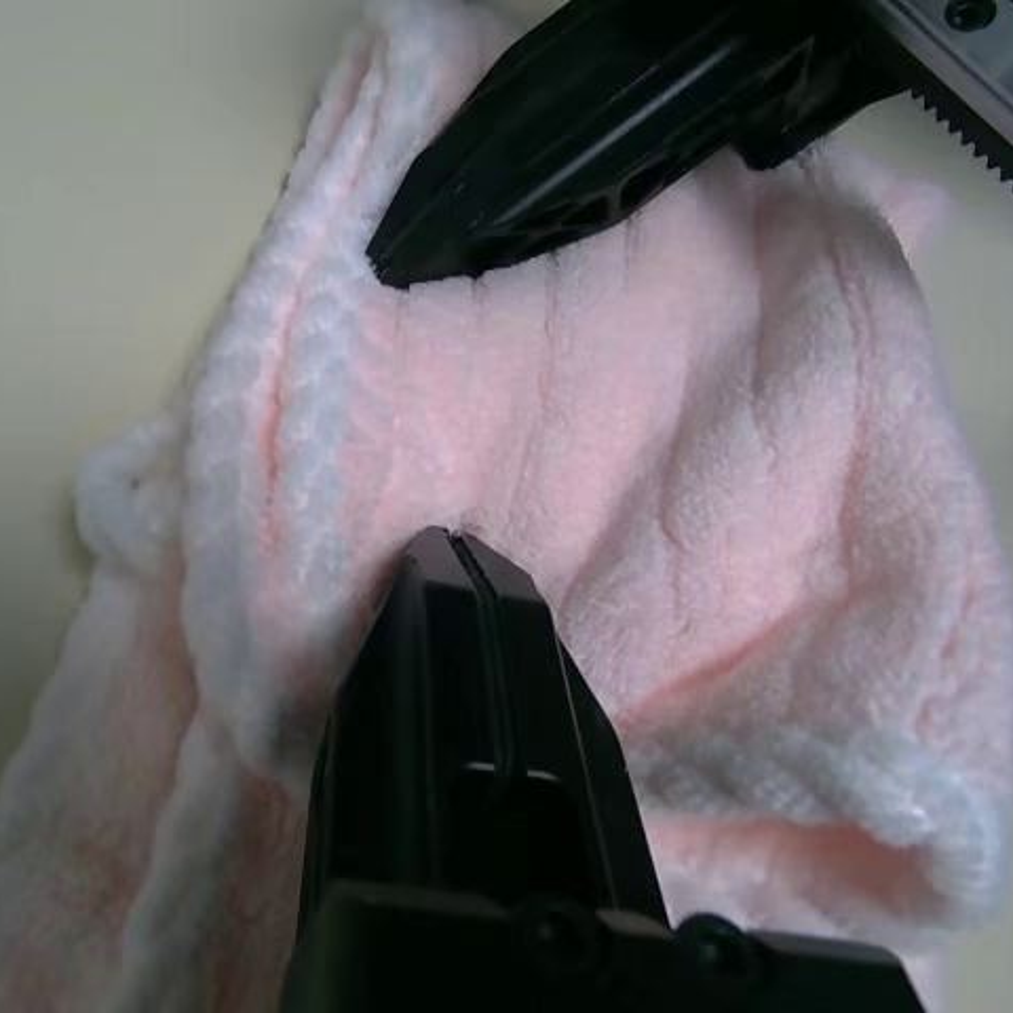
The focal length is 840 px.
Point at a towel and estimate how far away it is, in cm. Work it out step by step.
Position in the image: (729, 530)
Edges: (77, 506), (990, 506)
Apparent span = 990 - 77 = 913 px
Physical span ≈ 15.3 cm
Depth = focal length * physical span / apparent span = 840 * 15.3 / 913 = 14.1 cm
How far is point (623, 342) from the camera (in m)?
0.161
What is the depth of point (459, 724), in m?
0.090
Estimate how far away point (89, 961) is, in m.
0.112
